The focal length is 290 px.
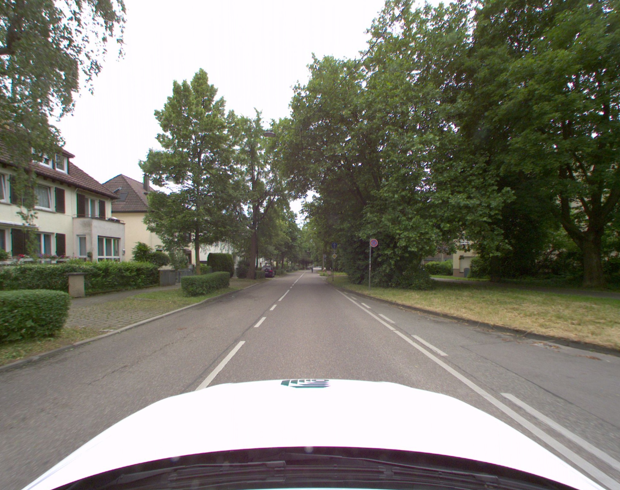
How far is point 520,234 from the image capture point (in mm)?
22165

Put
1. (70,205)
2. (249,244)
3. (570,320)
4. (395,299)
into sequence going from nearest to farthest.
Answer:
(570,320)
(395,299)
(70,205)
(249,244)

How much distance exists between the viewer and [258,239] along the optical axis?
31173 millimetres

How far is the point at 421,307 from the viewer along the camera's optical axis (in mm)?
10272

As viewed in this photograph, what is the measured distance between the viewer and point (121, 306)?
1093 centimetres

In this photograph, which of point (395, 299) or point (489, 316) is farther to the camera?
point (395, 299)

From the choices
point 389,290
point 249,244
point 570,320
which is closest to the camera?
point 570,320

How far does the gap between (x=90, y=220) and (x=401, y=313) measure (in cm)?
2018

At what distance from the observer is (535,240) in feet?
72.5

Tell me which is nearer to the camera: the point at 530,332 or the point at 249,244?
the point at 530,332

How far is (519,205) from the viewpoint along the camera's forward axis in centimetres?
1546

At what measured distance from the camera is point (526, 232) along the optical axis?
2218 centimetres

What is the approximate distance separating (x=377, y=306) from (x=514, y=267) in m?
24.8

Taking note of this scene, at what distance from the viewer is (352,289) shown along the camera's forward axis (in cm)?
1847

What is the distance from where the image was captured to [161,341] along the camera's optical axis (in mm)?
6120

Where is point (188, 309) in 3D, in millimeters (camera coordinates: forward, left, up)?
(10811, 4575, -2424)

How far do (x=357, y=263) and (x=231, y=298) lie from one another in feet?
31.7

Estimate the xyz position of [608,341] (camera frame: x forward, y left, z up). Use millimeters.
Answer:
(5347, -5360, -1734)

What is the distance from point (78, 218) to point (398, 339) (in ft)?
71.7

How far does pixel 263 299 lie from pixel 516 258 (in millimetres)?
22270

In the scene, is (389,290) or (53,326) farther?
(389,290)

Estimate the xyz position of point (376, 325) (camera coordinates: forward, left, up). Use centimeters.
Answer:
(759, -173, -208)

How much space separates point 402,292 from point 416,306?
14.1 ft
